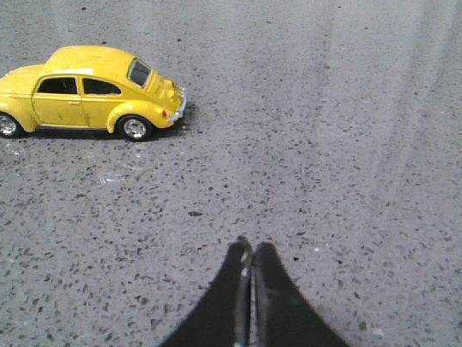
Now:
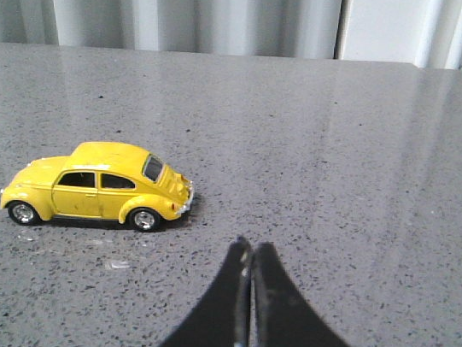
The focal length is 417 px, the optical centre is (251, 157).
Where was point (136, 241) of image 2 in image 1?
[127, 150]
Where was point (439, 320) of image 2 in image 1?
[447, 216]
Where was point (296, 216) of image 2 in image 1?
[297, 122]
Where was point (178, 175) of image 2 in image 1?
[169, 82]
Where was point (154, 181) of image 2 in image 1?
[142, 86]
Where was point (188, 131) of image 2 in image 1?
[179, 40]
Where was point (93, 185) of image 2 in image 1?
[75, 91]
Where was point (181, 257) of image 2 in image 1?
[176, 165]
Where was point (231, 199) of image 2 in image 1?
[227, 107]
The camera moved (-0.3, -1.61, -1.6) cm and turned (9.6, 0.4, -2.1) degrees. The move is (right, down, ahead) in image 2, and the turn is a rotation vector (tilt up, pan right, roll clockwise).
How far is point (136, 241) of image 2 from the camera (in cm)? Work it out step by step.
In image 1: (127, 150)
Lens distortion: small
Without the rotation = (127, 150) rotated by (-9.6, -0.4, 2.1) degrees = (122, 216)
Parallax in y = 216 - 241 = -25 px
Pixels from centre = 216 - 157 = 59 px
Depth = (focal length · move down - pixels from centre · move ahead) / parallax = (417 · (-1.61) - 59 · (-1.6)) / (-25) = (-671.37 - (-94.4)) / (-25) = -576.97 / (-25) = 23.1 cm
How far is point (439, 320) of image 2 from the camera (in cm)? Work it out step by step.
In image 1: (447, 216)
Lens distortion: small
Without the rotation = (447, 216) rotated by (-9.6, -0.4, 2.1) degrees = (448, 297)
Parallax in y = 297 - 320 = -23 px
Pixels from centre = 297 - 157 = 140 px
Depth = (focal length · move down - pixels from centre · move ahead) / parallax = (417 · (-1.61) - 140 · (-1.6)) / (-23) = (-671.37 - (-224)) / (-23) = -447.37 / (-23) = 19.5 cm
